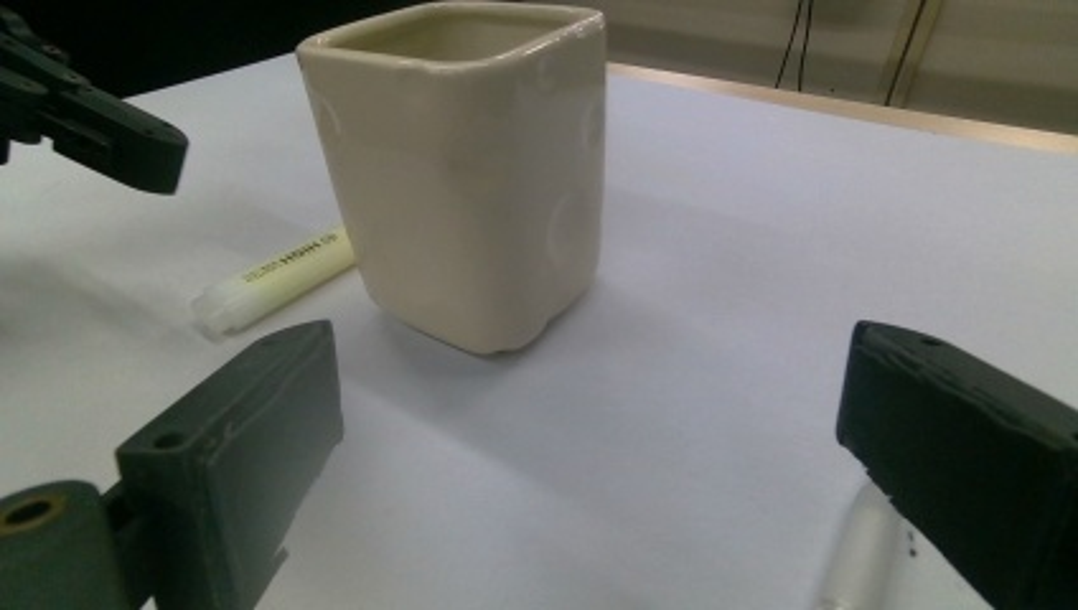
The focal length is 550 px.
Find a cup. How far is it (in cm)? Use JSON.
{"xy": [458, 85], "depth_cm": 14.2}
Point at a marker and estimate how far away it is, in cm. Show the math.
Position in the image: (245, 298)
Opposite edges: (264, 262), (285, 303)
Apparent span = sqrt((285 - 264)^2 + (303 - 262)^2) = 46 px
Real span ≈ 2.0 cm
Depth = focal length * real span / apparent span = 550 * 2.0 / 46 = 23.9 cm
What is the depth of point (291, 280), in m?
0.240
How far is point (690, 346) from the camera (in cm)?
21.1
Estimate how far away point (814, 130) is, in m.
0.367
